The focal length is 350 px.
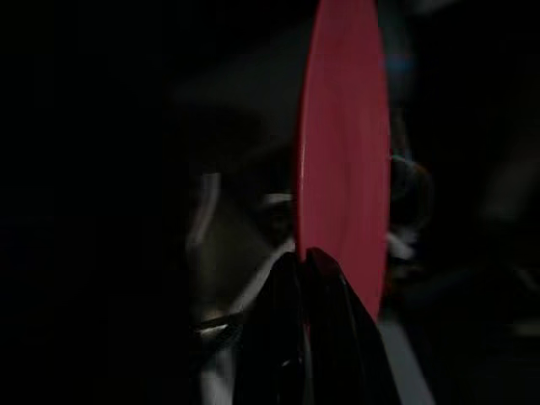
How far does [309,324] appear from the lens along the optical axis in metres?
0.086

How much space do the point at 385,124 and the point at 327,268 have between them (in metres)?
0.188

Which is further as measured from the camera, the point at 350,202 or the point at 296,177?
the point at 350,202

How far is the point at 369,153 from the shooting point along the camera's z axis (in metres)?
0.239

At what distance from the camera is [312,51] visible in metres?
0.102

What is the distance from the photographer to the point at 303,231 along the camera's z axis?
0.102 metres

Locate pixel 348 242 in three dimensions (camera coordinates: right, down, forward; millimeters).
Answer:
(44, 24, 200)

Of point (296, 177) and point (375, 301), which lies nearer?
point (296, 177)

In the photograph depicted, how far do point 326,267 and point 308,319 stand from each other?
0.015m

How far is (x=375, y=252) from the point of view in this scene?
0.246 meters

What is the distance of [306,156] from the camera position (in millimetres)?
98

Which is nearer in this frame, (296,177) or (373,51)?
(296,177)

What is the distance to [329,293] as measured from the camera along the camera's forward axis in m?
0.082

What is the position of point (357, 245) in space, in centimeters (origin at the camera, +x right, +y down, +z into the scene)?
(5.3, 2.8, 21.7)

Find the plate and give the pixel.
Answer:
(342, 161)

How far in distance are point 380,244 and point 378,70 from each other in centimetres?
12.4

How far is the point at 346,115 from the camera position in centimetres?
18.4

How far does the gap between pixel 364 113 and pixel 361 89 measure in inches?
0.71
